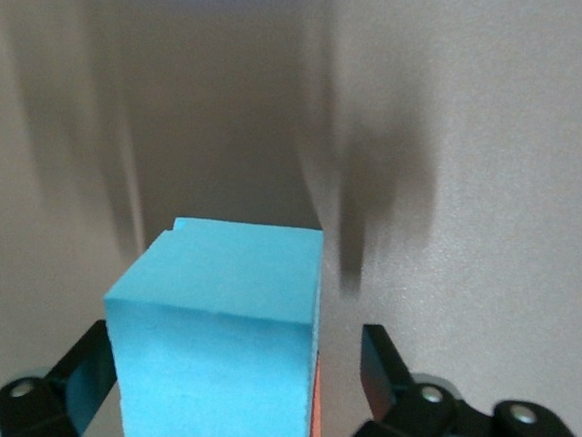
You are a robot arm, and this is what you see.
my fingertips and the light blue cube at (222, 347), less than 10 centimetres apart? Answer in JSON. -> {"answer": true}
